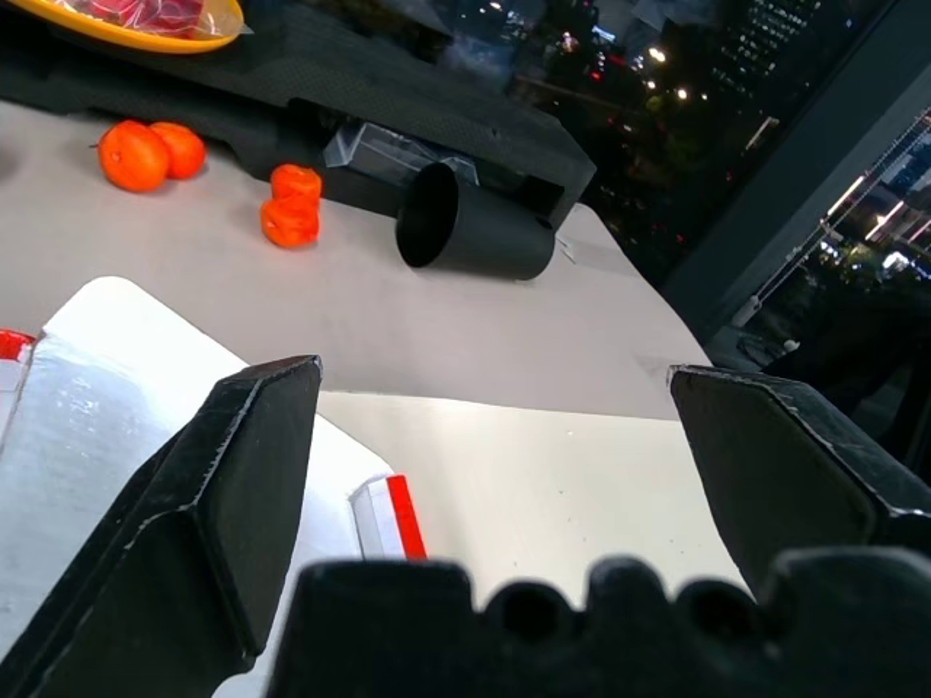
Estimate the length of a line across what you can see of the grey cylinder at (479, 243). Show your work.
Physical size ≈ 12.2 cm
Endpoints: (403, 202), (537, 274)
Size in pixels = √((537 - 403)² + (274 - 202)²) = 152 px
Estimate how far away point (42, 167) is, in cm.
31.5
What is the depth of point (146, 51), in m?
0.316
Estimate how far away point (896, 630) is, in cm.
4.6
